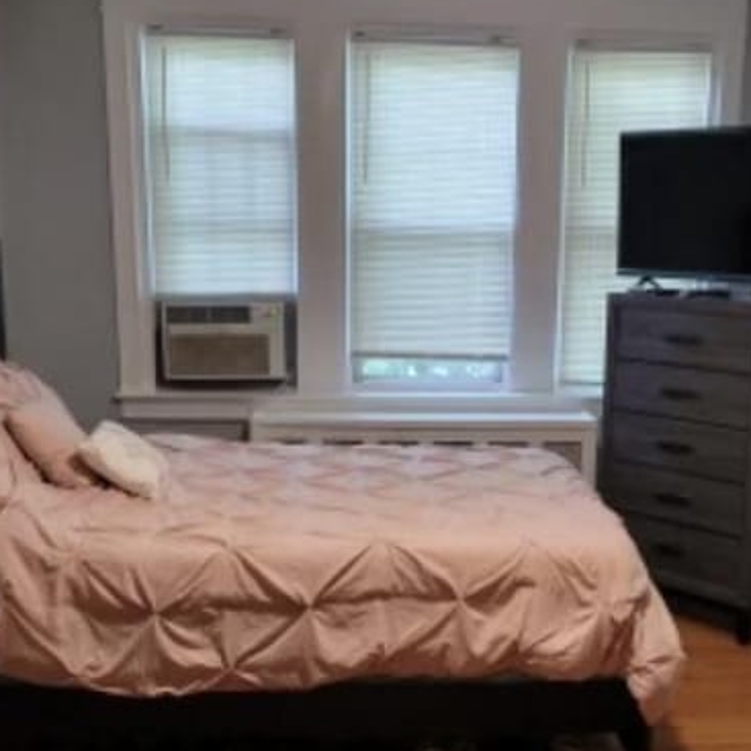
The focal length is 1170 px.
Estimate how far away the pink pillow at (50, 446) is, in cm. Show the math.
Edges: (21, 400), (86, 487)
Real span ~ 32.4 cm
Apparent span = sqrt((86 - 21)**2 + (487 - 400)**2) = 109 px
Distance from the camera = focal length * real span / apparent span = 1170 * 32.4 / 109 = 347.8 cm
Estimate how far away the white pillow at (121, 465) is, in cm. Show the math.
Edges: (83, 439), (161, 490)
Real span ~ 27.8 cm
Apparent span = sqrt((161 - 83)**2 + (490 - 439)**2) = 93 px
Distance from the camera = focal length * real span / apparent span = 1170 * 27.8 / 93 = 349.7 cm
